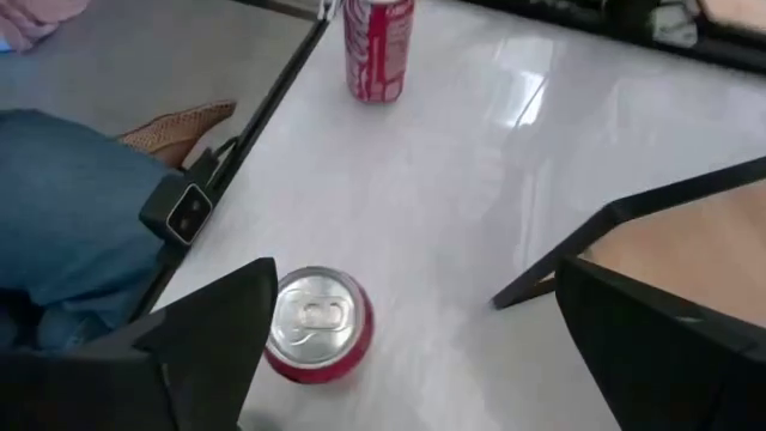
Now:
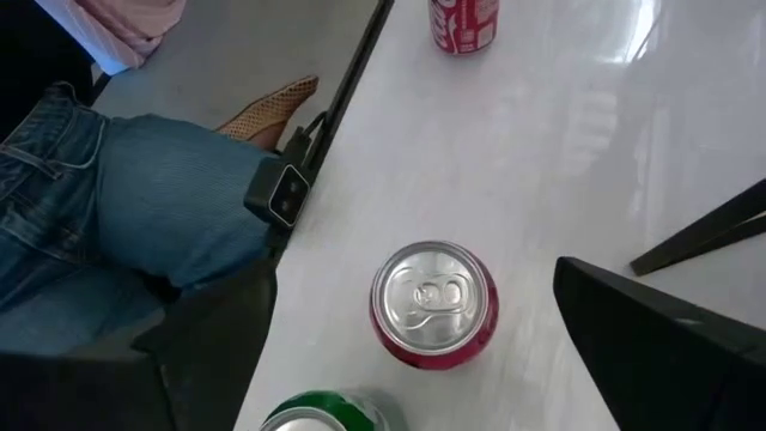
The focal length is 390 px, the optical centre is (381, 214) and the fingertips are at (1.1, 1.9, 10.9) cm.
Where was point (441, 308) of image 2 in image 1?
[322, 326]
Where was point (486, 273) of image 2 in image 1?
[365, 298]
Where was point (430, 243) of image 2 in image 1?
[319, 269]
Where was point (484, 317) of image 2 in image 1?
[358, 336]
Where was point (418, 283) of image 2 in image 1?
[304, 303]
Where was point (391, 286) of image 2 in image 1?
[280, 305]
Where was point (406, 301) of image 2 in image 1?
[291, 319]
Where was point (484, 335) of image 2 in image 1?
[358, 353]
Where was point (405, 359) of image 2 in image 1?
[287, 375]
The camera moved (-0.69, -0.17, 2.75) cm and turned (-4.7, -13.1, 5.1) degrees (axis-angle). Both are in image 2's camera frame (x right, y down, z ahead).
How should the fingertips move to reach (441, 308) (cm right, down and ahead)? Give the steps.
Same point in image 1: (322, 326)
Lens distortion: small
With the camera's turn undone = (322, 326) rotated by (4.7, 13.1, -5.1) degrees = (420, 292)
Disparity in x = 420 - 441 = -21 px
Pixels from centre = 420 - 381 = 39 px
Depth = (focal length * move right - pixels from centre * move ahead) / disparity = (390 * (-0.69) - 39 * 2.75) / (-21) = (-269.1 - 107.25) / (-21) = -376.35 / (-21) = 17.9 cm
Right of the camera = (x - centre x) * depth / focal length = (441 - 381) * 17.9 / 390 = 2.8 cm
Down from the camera = (y - centre y) * depth / focal length = (308 - 214) * 17.9 / 390 = 4.3 cm
Offset = (right, down, depth) - fingertips = (2.8, 4.3, 17.9) - (1.1, 1.9, 10.9) = (1.7, 2.4, 7.0) cm
Is that point where the fingertips would close? no
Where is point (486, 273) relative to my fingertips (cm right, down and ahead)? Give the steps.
Same point in image 1: (365, 298)
Lens distortion: small
With the camera's turn undone = (365, 298) rotated by (4.7, 13.1, -5.1) degrees = (461, 263)
Disparity in x = 461 - 486 = -25 px
Pixels from centre = 461 - 381 = 80 px
Depth = (focal length * move right - pixels from centre * move ahead) / disparity = (390 * (-0.69) - 80 * 2.75) / (-25) = (-269.1 - 220) / (-25) = -489.1 / (-25) = 19.6 cm
Right of the camera = (x - centre x) * depth / focal length = (486 - 381) * 19.6 / 390 = 5.3 cm
Down from the camera = (y - centre y) * depth / focal length = (273 - 214) * 19.6 / 390 = 3.0 cm
Offset = (right, down, depth) - fingertips = (5.3, 3.0, 19.6) - (1.1, 1.9, 10.9) = (4.2, 1.1, 8.7) cm
Is that point where the fingertips would close? no
